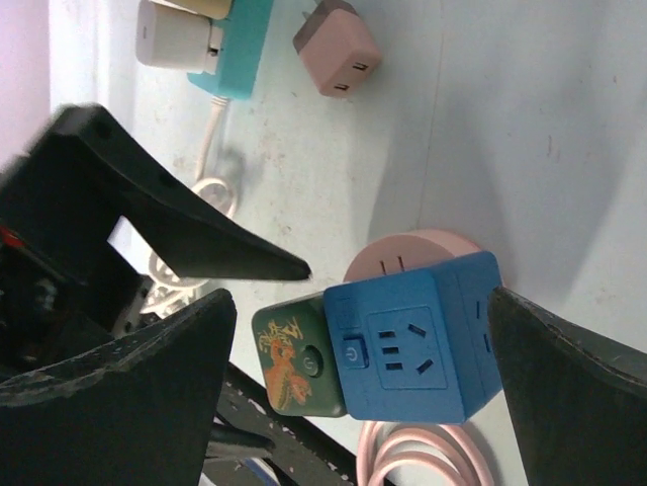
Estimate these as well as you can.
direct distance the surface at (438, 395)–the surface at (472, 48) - 17.7 cm
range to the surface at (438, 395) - 15.8 cm
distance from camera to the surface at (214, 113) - 37.2 cm
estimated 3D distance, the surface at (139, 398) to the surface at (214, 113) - 31.7 cm
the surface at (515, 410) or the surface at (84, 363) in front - The surface at (84, 363)
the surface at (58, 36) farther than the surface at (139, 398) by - 56.3 cm
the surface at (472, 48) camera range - 22.4 cm
